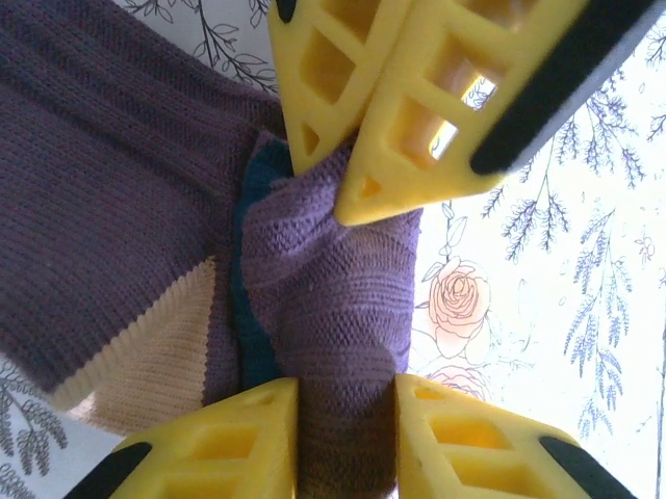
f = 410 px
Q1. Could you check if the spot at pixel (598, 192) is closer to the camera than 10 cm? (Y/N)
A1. N

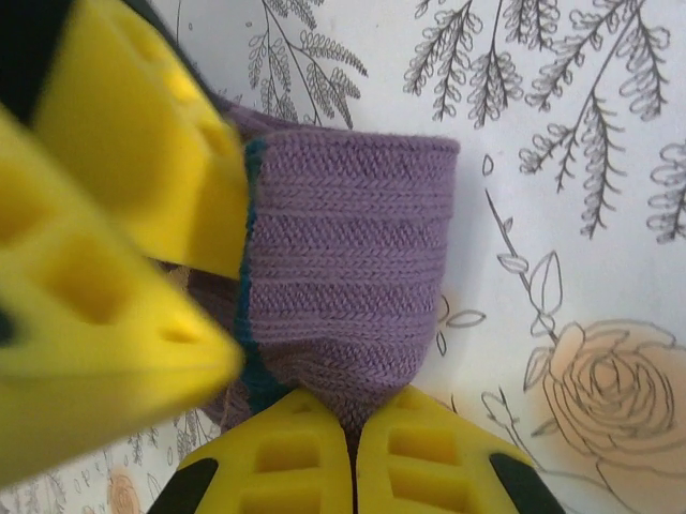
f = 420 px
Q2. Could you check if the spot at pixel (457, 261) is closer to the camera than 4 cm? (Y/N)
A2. N

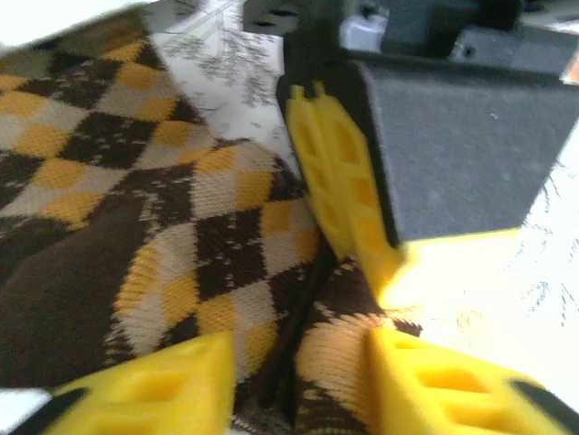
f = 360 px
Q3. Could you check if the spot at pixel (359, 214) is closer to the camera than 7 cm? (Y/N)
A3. N

